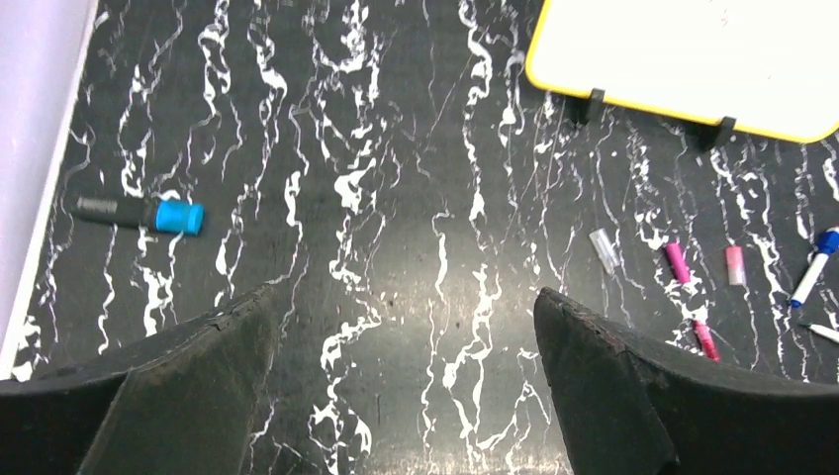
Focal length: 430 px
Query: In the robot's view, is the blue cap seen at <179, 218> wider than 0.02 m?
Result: yes
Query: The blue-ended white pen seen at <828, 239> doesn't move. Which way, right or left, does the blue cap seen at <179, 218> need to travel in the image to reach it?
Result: right
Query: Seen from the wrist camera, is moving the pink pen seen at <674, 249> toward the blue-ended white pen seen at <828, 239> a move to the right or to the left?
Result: right
